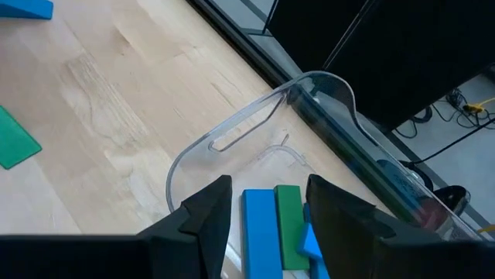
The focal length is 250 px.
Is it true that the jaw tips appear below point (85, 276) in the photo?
no
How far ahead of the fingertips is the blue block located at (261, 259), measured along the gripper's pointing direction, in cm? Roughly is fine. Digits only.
6
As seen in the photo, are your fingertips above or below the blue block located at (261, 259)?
above
